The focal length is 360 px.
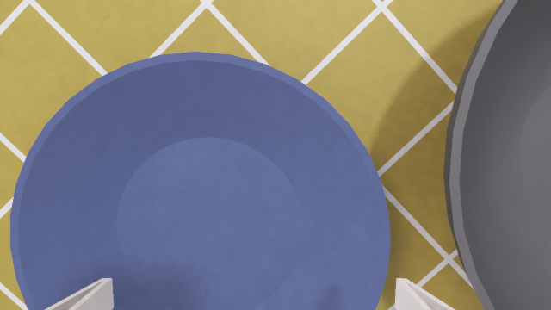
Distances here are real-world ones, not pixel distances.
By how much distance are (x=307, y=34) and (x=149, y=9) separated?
2.63 inches

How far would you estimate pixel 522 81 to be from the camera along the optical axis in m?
0.15

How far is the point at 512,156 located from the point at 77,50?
0.624 feet

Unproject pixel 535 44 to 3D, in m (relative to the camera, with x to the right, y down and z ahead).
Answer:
(0.103, -0.044, 0.143)

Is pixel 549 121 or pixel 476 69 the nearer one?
pixel 476 69

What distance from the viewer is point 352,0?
0.15 metres

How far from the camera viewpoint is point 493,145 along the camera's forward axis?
0.499 ft

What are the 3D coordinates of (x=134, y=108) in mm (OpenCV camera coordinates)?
(-54, -18, 139)

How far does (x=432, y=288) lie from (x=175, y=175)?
0.13m

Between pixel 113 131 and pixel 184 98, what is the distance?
31mm

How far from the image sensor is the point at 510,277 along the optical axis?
144 millimetres

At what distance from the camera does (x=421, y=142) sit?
15.7cm

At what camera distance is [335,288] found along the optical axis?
0.15 m

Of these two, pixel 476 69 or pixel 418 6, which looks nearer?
pixel 476 69

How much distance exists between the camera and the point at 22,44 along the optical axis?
0.15 m

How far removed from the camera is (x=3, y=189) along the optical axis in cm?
15.8
